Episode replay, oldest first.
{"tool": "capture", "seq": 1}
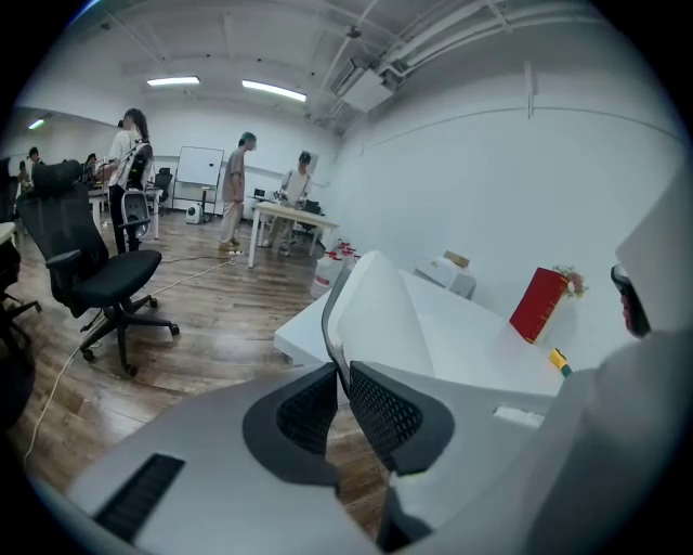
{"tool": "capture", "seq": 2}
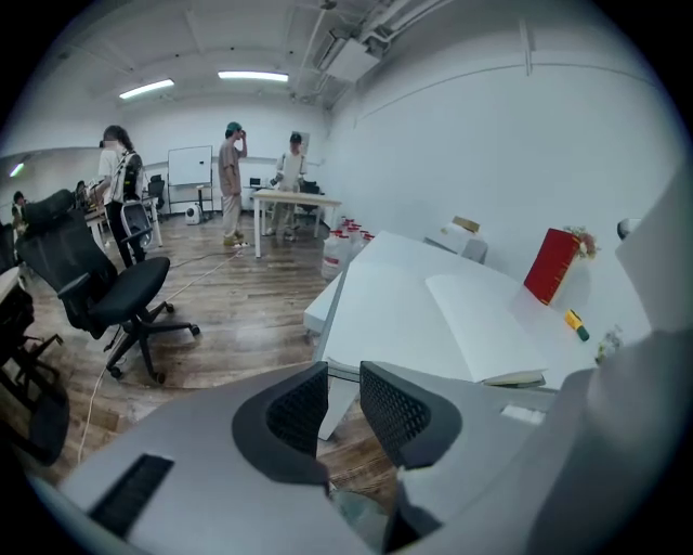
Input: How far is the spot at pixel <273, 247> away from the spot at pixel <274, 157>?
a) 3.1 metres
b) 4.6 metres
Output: a
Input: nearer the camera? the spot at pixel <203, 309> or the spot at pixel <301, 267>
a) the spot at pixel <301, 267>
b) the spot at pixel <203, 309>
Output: b
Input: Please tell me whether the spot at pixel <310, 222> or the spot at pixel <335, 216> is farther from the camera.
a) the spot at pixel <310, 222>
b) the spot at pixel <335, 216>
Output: a
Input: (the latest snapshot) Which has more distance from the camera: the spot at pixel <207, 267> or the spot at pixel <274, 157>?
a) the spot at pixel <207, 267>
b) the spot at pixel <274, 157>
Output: b
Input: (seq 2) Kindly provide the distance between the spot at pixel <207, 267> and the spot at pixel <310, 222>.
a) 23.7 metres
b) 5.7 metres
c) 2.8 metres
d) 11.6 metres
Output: c
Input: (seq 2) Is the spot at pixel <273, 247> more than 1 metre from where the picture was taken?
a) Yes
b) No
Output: a
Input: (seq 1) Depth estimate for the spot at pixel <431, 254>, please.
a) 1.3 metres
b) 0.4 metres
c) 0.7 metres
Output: a
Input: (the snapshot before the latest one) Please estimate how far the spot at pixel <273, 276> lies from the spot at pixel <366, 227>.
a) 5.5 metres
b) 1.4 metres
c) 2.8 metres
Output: b
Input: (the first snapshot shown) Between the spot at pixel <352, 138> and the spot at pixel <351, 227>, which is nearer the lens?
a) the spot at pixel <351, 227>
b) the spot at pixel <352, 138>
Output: a
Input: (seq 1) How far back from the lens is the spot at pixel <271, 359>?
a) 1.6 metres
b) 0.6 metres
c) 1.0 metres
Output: c
